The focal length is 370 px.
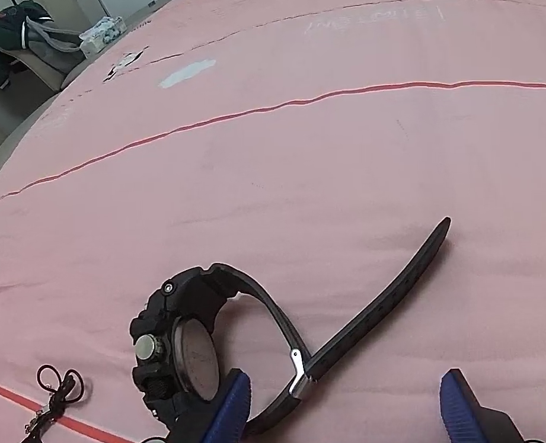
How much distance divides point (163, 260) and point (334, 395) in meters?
0.126

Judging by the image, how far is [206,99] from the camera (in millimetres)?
335

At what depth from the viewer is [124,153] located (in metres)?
0.327

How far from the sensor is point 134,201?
259mm

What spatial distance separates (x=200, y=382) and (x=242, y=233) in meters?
0.088

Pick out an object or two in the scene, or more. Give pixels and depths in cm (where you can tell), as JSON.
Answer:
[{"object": "watch", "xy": [182, 345], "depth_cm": 12.3}, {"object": "necklace", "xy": [58, 393]}]

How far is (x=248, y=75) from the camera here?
339 millimetres

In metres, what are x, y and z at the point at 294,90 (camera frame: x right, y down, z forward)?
(0.013, -0.106, 0.282)

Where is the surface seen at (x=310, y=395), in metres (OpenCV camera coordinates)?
(0.012, 0.064, 0.123)

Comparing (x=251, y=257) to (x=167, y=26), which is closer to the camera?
(x=251, y=257)

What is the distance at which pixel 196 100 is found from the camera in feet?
1.121

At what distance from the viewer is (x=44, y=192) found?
1.197 feet

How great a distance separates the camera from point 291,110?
0.854 feet

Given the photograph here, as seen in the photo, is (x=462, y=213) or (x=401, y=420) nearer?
(x=401, y=420)

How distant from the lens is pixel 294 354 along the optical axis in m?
0.116

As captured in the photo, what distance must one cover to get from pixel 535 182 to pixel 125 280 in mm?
232

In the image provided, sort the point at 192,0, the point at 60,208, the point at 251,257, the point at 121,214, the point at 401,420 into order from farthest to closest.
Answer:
the point at 192,0, the point at 60,208, the point at 121,214, the point at 251,257, the point at 401,420
